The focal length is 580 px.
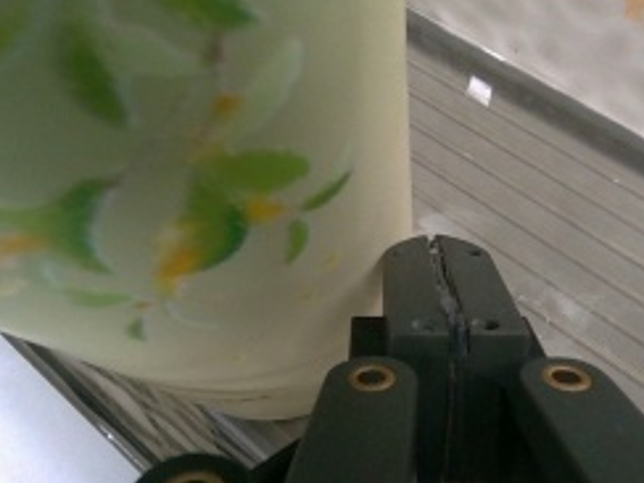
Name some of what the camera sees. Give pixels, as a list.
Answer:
- green pump bottle (114,133)

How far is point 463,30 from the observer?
0.651 ft

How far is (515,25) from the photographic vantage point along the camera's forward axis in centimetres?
17.9

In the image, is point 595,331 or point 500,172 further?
point 500,172

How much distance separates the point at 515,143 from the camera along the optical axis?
0.182 metres

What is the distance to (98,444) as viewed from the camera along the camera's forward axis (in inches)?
6.64

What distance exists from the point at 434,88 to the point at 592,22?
55 mm

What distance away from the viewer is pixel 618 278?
0.160 metres

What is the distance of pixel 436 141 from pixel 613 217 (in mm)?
61

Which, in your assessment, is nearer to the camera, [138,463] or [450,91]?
[138,463]

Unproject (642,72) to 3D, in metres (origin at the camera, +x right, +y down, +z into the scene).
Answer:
(0.093, -0.049, 0.158)

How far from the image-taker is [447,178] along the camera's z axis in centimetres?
18.1

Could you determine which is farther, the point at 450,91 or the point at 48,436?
the point at 450,91

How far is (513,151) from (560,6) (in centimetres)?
4.5

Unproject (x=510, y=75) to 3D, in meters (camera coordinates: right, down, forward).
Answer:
(0.065, -0.057, 0.191)

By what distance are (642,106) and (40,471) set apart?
8.13 inches

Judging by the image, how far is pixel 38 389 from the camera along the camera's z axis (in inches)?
7.03

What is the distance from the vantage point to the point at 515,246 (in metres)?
0.169
